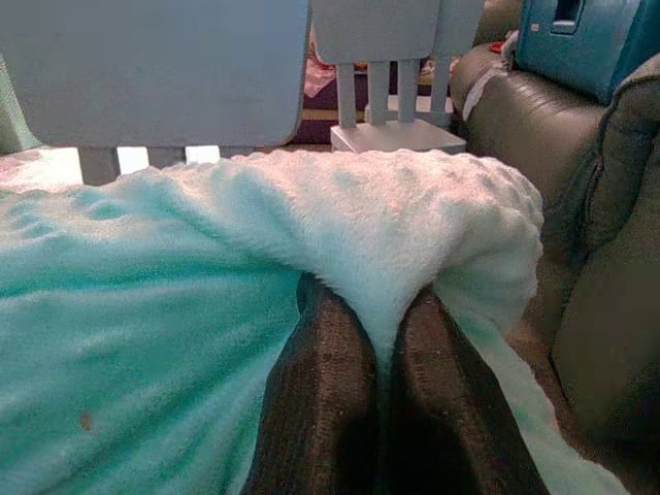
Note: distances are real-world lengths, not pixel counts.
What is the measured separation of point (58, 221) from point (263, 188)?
0.061 metres

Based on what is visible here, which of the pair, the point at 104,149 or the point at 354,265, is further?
the point at 104,149

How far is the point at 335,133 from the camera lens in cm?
120.6

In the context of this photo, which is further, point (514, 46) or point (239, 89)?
point (514, 46)

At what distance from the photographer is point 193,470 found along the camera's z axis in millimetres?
81

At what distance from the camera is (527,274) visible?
0.132m

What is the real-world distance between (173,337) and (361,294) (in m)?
0.048

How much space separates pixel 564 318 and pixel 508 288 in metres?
0.649

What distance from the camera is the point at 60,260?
0.099 meters

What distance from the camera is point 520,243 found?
0.397 feet

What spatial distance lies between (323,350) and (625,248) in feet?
1.959

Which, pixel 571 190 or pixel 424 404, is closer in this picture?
pixel 424 404

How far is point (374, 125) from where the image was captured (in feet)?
4.150

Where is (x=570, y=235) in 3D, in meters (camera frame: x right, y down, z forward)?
(0.351, -0.005, 0.613)

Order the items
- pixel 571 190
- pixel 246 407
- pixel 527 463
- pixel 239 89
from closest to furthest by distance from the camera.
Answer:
1. pixel 527 463
2. pixel 246 407
3. pixel 239 89
4. pixel 571 190

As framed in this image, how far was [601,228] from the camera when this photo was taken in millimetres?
567

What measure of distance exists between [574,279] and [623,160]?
0.216m

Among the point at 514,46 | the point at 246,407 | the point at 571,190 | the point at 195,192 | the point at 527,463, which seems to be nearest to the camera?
the point at 527,463

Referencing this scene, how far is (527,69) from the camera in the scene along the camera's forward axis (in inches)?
39.72

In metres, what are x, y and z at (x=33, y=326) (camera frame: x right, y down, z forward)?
(-0.063, 0.018, 0.089)

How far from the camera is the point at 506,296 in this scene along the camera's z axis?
13.2 cm

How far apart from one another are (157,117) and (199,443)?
0.503 meters

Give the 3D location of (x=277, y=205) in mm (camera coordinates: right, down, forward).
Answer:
(-12, -7, 93)
